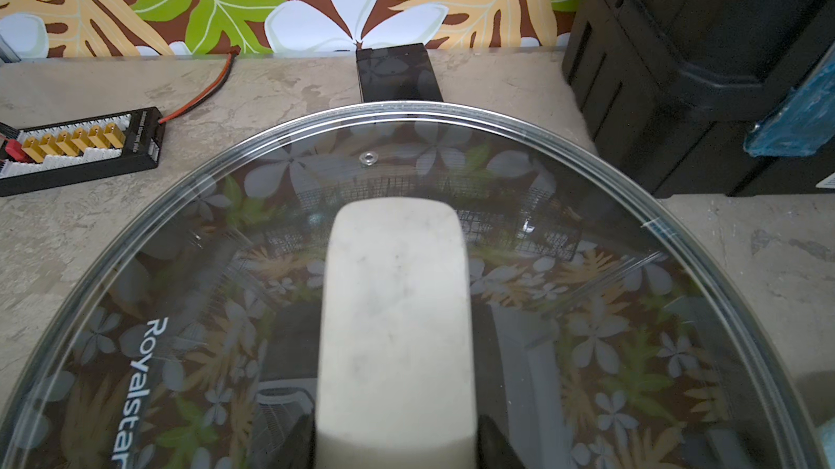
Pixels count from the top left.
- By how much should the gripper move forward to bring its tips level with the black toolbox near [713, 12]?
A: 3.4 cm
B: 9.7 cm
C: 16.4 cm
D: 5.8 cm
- C
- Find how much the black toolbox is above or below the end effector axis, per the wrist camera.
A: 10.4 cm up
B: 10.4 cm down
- A
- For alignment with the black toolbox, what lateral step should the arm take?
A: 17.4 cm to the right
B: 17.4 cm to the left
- A
